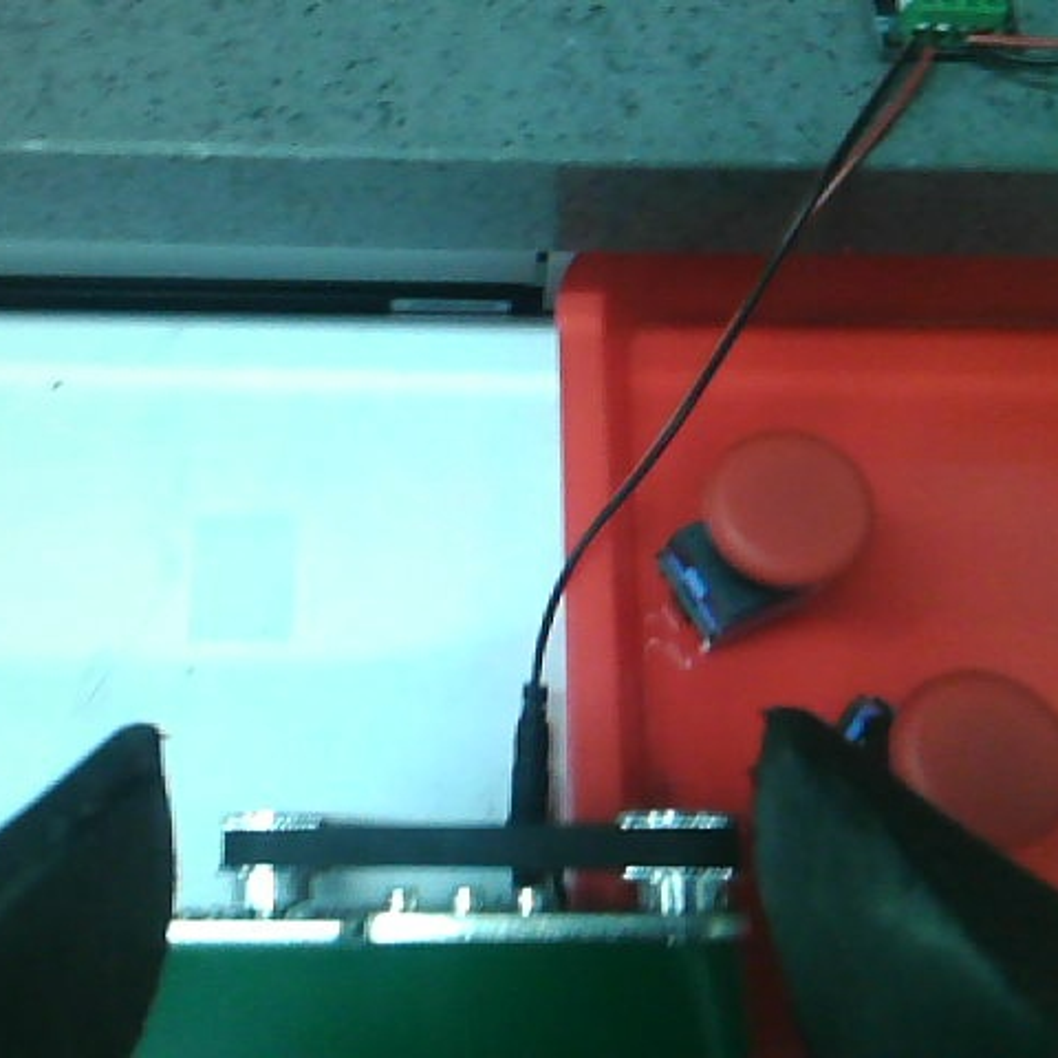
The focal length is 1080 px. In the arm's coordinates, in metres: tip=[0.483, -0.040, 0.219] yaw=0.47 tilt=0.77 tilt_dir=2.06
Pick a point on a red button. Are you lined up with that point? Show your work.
Red button: pixel (981, 748)
Spot straight below the gripper: (499, 887)
Error right in the image ~ 0.100 m
Error up in the image ~ 0.024 m
Image right, in the arm's axes = (cos(yaw), sin(yaw)) = (cos(0.47), sin(0.47)) = (0.892, 0.453)
Image up, in the arm's axes = (-sin(yaw), cos(yaw)) = (-0.453, 0.892)
Move = error right * image right + error up * image up = 0.100 * (0.892, 0.453) + 0.024 * (-0.453, 0.892) = (0.078, 0.067) m
Goal = tip + move = (0.483, -0.040) + (0.078, 0.067) = (0.561, 0.027) m
Distance to move = sqrt(0.078**2 + 0.067**2) = 0.103 m
Lined up (within 0.02 m)? 0.103 >= 0.02, so no
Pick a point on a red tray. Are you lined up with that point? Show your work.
Red tray: pixel (997, 391)
Spot straight below the gripper: (499, 887)
Error right in the image ~ 0.156 m
Error up in the image ~ 0.145 m
Image right, in the arm's axes = (cos(yaw), sin(yaw)) = (cos(0.47), sin(0.47)) = (0.892, 0.453)
Image up, in the arm's axes = (-sin(yaw), cos(yaw)) = (-0.453, 0.892)
Move = error right * image right + error up * image up = 0.156 * (0.892, 0.453) + 0.145 * (-0.453, 0.892) = (0.073, 0.200) m
Goal = tip + move = (0.483, -0.040) + (0.073, 0.200) = (0.556, 0.160) m
Distance to move = sqrt(0.073**2 + 0.200**2) = 0.213 m
Lined up (within 0.02 m)? 0.213 >= 0.02, so no
